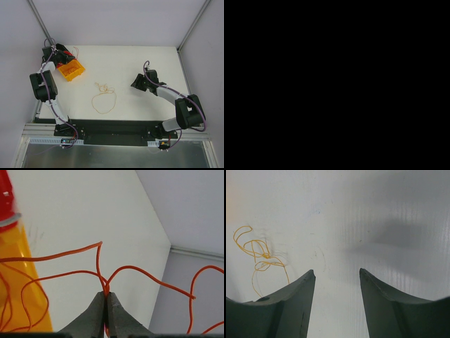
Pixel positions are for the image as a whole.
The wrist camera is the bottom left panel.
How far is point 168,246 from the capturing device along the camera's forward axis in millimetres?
980

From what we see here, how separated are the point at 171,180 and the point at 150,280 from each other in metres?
0.428

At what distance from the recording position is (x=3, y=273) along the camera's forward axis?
203mm

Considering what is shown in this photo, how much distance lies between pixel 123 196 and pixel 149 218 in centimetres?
20.8

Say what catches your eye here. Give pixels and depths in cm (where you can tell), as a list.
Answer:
- thin orange cable (134, 268)
- yellow bin (18, 253): 18.9 cm

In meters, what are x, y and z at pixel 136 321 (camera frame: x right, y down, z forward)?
(0.011, 0.030, 0.088)

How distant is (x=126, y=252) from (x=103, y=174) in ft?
0.718

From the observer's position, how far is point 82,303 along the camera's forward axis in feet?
1.280

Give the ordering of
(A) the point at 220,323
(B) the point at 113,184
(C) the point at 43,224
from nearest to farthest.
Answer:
(C) the point at 43,224, (B) the point at 113,184, (A) the point at 220,323

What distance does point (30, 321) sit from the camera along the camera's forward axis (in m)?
0.213

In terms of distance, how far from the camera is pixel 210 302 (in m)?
0.940

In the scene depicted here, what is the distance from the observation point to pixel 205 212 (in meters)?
0.591

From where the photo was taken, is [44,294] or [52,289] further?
[52,289]

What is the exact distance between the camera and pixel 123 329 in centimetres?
7.7

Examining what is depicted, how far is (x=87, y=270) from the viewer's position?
0.382 meters

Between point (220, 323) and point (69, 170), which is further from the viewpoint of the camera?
point (220, 323)

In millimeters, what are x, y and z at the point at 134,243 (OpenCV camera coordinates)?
(63, -28, 573)

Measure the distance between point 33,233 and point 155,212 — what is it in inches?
19.49
